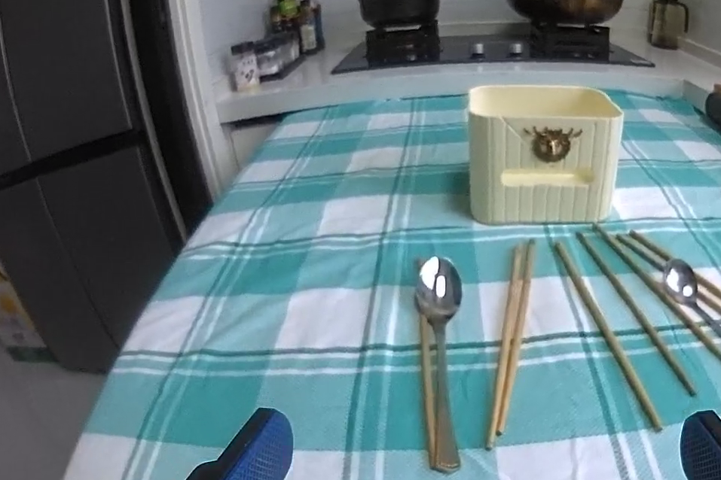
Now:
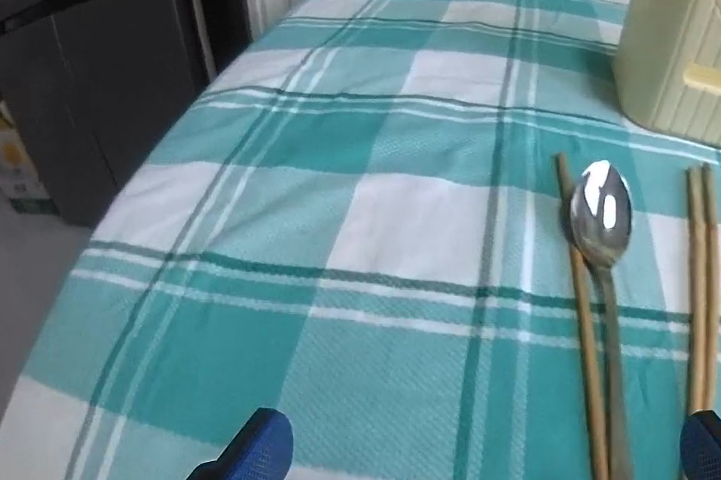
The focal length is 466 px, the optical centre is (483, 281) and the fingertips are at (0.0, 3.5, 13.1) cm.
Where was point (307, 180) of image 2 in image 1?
[259, 301]
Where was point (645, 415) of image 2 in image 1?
[464, 402]
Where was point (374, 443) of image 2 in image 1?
[302, 433]
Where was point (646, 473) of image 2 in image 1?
[464, 434]
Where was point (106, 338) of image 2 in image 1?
[144, 403]
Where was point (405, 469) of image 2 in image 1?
[320, 444]
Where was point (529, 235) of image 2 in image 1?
[394, 312]
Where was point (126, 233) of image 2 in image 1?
[148, 344]
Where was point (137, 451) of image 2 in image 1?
[169, 461]
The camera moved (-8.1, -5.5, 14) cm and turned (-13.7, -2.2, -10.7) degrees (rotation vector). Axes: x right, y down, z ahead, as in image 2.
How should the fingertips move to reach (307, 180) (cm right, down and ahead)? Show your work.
Match in image 1: (259, 301)
Lens distortion: too large to triangulate
Depth ~ 26.3 cm
Right of the camera ~ -10.7 cm
Down from the camera ~ -6.1 cm
Offset = (right, down, depth) - fingertips = (-10.7, -6.1, 26.3) - (0.0, 3.5, 13.1) = (-10.7, -9.6, 13.2) cm
Between the fingers? no
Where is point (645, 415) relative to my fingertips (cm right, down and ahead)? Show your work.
Match in image 1: (464, 402)
Lens distortion: too large to triangulate
Depth ~ 19.2 cm
Right of the camera ~ 7.2 cm
Down from the camera ~ 6.0 cm
Offset = (right, down, depth) - fingertips = (7.2, 6.0, 19.2) - (0.0, 3.5, 13.1) = (7.2, 2.5, 6.1) cm
Between the fingers? no
